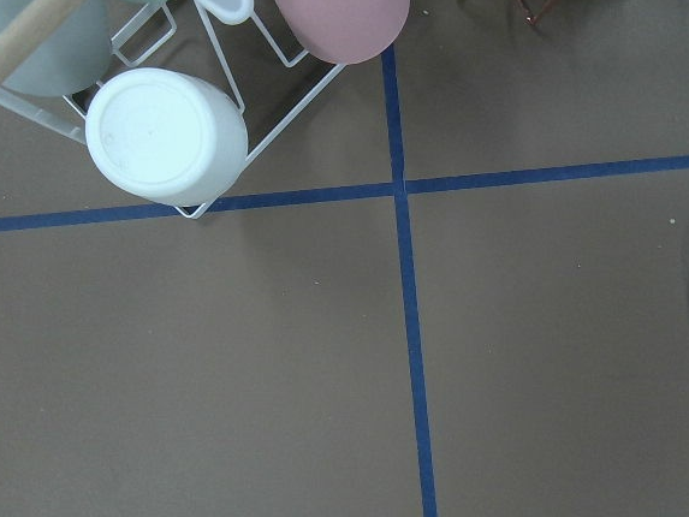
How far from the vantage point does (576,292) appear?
40.9cm

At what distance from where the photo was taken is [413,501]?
41.3cm

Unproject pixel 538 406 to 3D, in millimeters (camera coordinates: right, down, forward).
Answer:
(142, 109, 410)

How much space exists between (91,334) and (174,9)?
0.807ft

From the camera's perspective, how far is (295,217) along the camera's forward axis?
0.410m

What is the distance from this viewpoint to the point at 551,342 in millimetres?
409

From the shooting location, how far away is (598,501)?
0.411m

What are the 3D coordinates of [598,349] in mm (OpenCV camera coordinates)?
(186, 67, 409)

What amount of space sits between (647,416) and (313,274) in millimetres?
267

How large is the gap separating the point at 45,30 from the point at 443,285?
0.946 ft

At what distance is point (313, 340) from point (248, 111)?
0.573 ft

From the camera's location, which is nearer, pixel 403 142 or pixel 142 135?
pixel 142 135

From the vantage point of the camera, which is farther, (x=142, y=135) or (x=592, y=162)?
(x=592, y=162)

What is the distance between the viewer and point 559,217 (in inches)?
16.06

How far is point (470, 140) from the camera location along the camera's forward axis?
0.408 metres

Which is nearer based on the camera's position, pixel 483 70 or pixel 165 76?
pixel 165 76

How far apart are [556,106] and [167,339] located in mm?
332

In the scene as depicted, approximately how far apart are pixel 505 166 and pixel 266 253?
18.6 centimetres

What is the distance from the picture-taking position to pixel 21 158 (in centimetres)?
41.0

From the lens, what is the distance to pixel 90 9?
0.987 feet

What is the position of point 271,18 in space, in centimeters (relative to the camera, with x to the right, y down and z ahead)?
(-5.3, -17.5, 40.6)
